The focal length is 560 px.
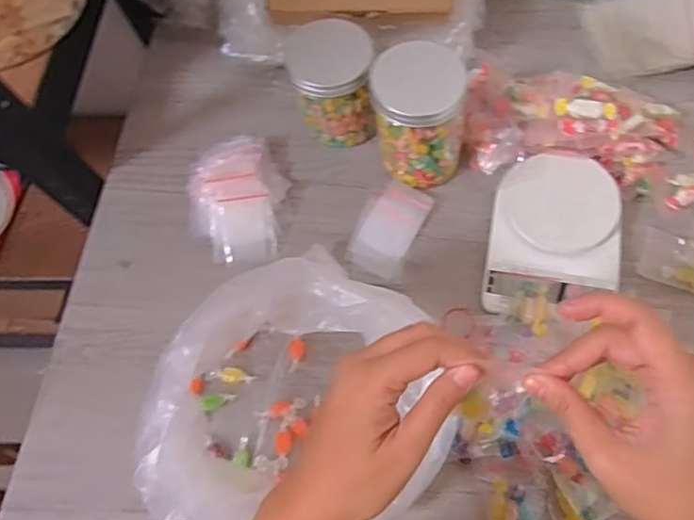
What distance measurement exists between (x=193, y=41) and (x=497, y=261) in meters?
0.467

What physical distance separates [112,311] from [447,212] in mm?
352

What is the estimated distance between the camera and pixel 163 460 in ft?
1.330

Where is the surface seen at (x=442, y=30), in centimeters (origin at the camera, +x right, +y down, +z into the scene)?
(11.0, -26.0, 62.0)

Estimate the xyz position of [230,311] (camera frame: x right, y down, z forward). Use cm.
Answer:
(-8.3, 3.8, 43.6)

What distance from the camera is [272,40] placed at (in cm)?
65.9

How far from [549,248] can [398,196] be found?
17.0 cm

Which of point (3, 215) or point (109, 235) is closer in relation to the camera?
point (109, 235)

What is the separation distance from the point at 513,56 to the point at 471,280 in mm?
314

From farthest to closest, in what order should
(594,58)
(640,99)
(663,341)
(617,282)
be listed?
(594,58) → (640,99) → (617,282) → (663,341)

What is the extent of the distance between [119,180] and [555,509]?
22.02 inches

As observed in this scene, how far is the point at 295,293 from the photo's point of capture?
0.449 meters

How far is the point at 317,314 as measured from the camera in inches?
18.01

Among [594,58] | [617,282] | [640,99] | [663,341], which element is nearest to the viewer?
[663,341]

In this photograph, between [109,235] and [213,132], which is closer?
[109,235]

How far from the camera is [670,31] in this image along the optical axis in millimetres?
619

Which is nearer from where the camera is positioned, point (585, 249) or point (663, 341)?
point (663, 341)

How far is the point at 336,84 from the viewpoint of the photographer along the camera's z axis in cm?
58.1

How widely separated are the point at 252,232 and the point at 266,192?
4.4cm

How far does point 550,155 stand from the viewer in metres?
0.554

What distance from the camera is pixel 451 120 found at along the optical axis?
1.707 feet

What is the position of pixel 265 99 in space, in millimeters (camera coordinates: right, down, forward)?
(-94, -195, 701)

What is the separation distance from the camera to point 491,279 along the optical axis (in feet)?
1.767
